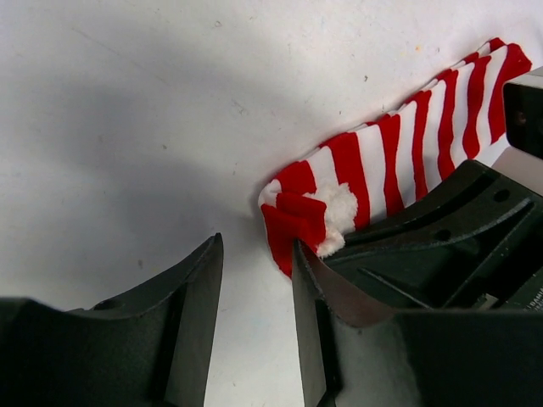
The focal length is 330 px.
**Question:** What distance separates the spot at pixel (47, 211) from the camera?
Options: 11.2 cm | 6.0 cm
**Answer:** 11.2 cm

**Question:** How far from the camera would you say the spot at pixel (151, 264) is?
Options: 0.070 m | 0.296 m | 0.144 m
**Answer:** 0.144 m

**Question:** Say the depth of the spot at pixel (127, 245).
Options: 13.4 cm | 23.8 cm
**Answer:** 13.4 cm

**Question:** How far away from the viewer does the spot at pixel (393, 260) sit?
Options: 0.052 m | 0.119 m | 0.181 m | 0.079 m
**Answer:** 0.181 m

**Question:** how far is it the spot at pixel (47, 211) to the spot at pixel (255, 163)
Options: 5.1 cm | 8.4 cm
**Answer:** 8.4 cm

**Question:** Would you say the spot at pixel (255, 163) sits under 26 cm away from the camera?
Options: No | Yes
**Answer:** Yes

